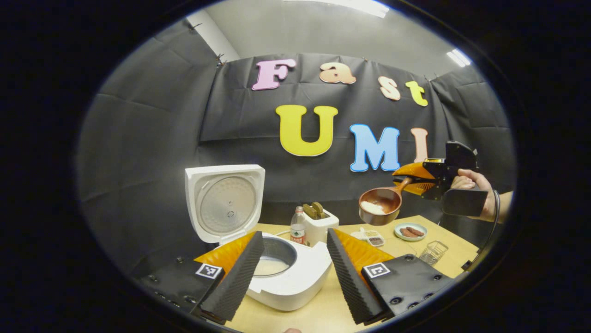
In terms of distance to the camera, between the spot at [362, 155] and the open rice cooker located at [277, 263] the larger belongs to the spot at [362, 155].
In this photo, of the spot at [392, 148] and the spot at [289, 274], the one closer to the camera is the spot at [289, 274].
In this photo, of the spot at [294, 98] and the spot at [256, 279], the more distant one is the spot at [294, 98].
The z-distance from the camera to the spot at [296, 119] is 81.8 cm.
Relative to the camera, the spot at [205, 220] sits at a depth of 32.9 cm.
The spot at [362, 155] lies at a distance from the open rice cooker located at [277, 263] of about 79.2 cm.
